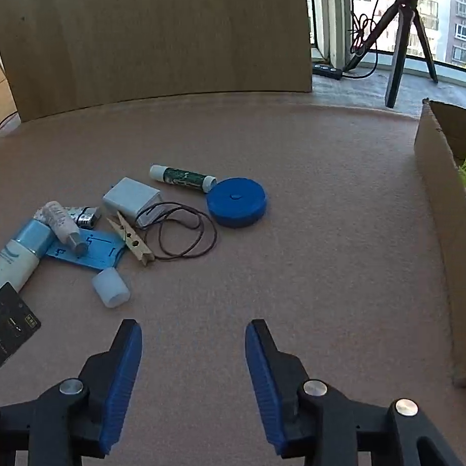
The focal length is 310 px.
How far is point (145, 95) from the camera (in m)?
0.455
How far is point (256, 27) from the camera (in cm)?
34.1
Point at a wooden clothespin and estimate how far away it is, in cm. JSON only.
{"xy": [121, 226], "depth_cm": 26.1}
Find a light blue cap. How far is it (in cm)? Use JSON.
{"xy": [36, 237], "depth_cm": 26.4}
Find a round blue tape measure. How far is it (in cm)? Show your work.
Position in the image: (237, 203)
Edge pixels: (207, 202), (266, 202)
Size in pixels = 266 − 207 = 59 px
Physical size ≈ 4.9 cm
Distance from the camera = focal length × physical size / size in pixels = 310 × 4.9 / 59 = 25.7 cm
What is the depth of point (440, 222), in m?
0.199
